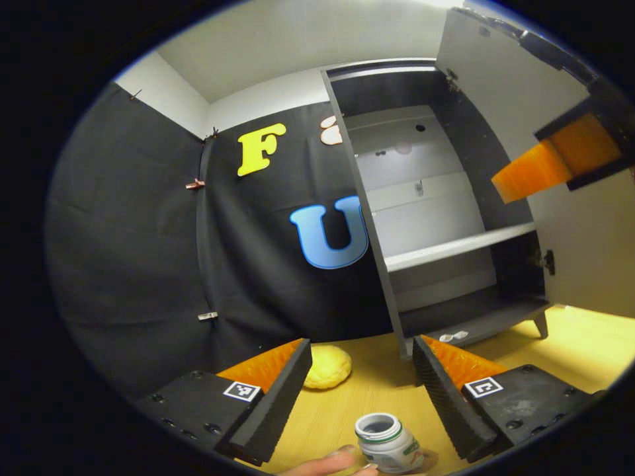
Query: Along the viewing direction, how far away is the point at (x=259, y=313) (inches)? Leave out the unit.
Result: 35.0
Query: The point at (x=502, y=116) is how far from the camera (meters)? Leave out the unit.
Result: 0.248
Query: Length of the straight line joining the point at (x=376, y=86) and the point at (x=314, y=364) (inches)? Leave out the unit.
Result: 37.0
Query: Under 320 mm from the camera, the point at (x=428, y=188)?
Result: nope
